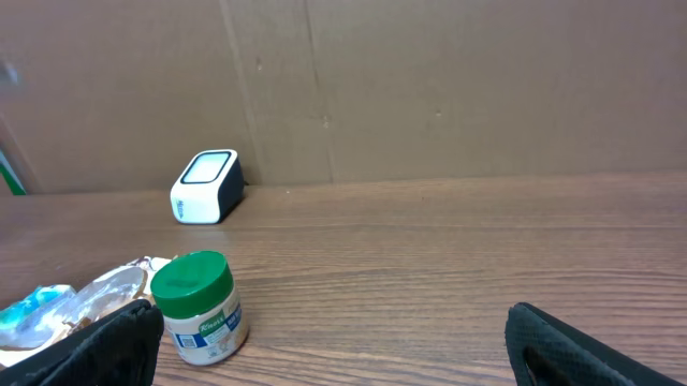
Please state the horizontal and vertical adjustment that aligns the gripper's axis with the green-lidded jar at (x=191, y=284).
Left by 12.6cm, then down by 12.1cm.
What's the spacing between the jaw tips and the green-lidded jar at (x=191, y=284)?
23.6cm.
